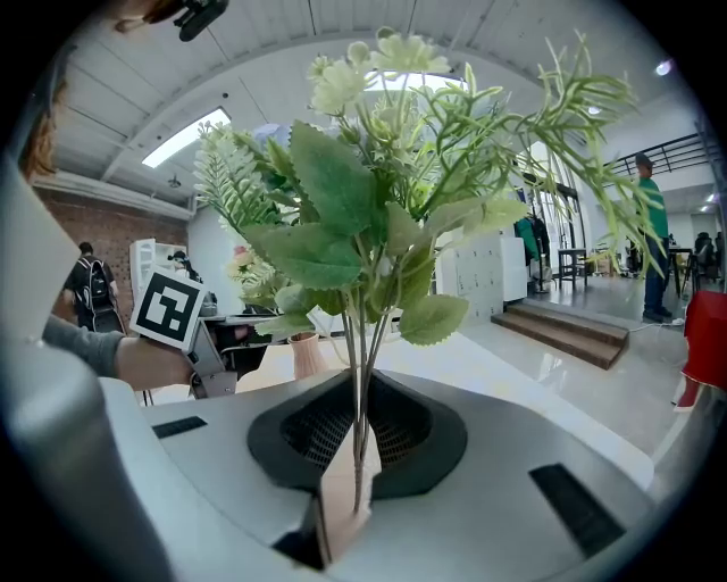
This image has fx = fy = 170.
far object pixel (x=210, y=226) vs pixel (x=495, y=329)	Pixel (x=210, y=226).
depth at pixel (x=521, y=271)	2.22 m.
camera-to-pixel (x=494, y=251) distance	2.21 m.
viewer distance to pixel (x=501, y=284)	2.26 m.
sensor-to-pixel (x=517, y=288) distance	2.25 m.
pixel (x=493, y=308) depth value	2.30 m.
